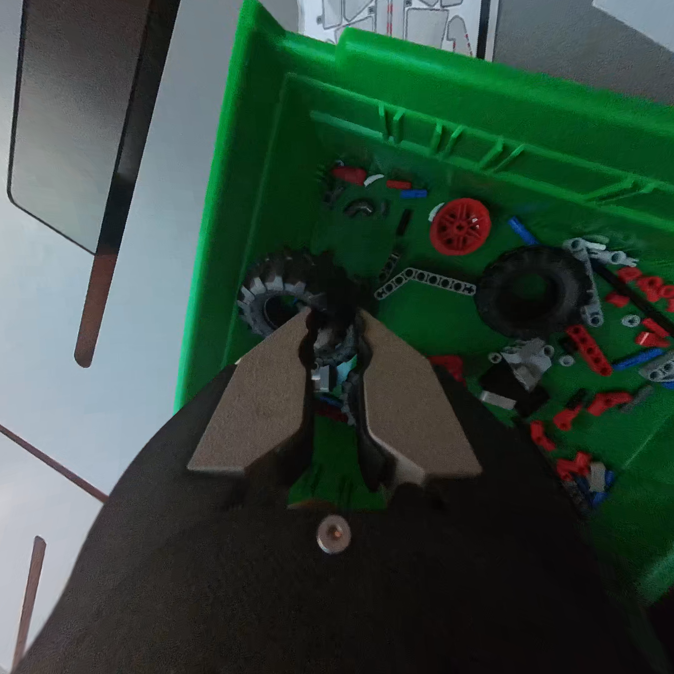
From the camera's viewpoint, the farther of the black treaded tyre at (337, 346) and the smooth black tyre at (529, 291) is the smooth black tyre.
The distance from the camera to the sticker sheet at (401, 21) comes out to 160mm.
Looking through the camera, the green bin at (255, 182) is about 122mm away.
Between point (204, 405) and the grey beam at (435, 280), the one that comes first in depth is point (204, 405).
Along the camera's viewing axis, point (178, 351) is 257mm out.
Between the red wheel hub at (459, 226) and point (531, 427), the one that lies farther from the camera is point (531, 427).
Point (169, 292) is more remote from the camera than point (500, 230) by 67mm.
Seen from the camera, of point (398, 136) and point (402, 181) the further one is point (402, 181).
